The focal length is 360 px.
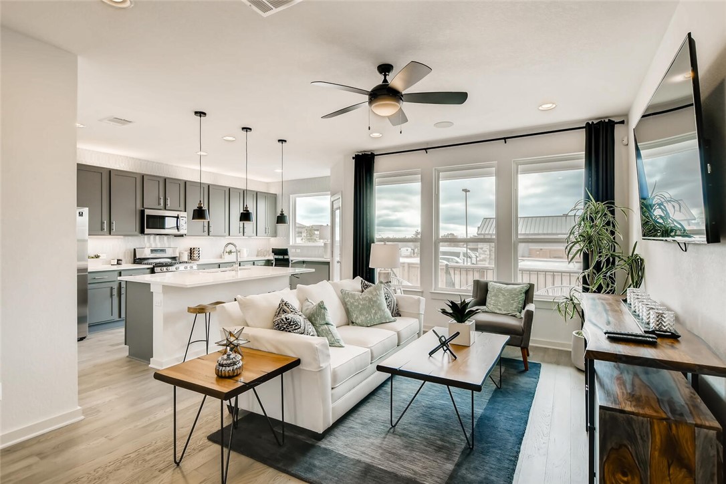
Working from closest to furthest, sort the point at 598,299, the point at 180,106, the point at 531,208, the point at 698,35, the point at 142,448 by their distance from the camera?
the point at 698,35 → the point at 142,448 → the point at 598,299 → the point at 180,106 → the point at 531,208

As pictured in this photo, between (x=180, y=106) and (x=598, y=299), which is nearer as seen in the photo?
(x=598, y=299)

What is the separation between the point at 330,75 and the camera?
3.07 meters

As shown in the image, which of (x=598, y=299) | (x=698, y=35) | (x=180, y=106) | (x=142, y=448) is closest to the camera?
(x=698, y=35)

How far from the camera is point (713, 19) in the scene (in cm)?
168

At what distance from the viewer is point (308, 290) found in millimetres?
3385

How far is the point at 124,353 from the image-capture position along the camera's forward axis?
428 cm

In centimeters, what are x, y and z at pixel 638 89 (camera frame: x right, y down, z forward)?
(257, -142, 337)

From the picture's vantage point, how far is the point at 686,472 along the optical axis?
134 cm

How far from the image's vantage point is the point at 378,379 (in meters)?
3.13

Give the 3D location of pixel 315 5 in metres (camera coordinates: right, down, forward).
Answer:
(-0.29, -1.42, 2.16)

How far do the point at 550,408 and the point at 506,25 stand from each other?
285cm

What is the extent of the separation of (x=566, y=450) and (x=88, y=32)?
13.7 feet

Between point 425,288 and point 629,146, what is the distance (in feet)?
9.85

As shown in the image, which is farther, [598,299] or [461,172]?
[461,172]

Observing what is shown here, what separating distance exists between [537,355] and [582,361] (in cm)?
63

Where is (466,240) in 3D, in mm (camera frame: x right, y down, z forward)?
(1471, -24, 5133)

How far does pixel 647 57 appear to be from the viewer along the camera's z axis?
278 cm

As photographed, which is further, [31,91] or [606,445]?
[31,91]

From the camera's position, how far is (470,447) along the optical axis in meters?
2.31

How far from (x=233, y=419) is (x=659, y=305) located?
2.55 metres

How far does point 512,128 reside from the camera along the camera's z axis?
462 cm

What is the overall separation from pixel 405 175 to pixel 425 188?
42 cm
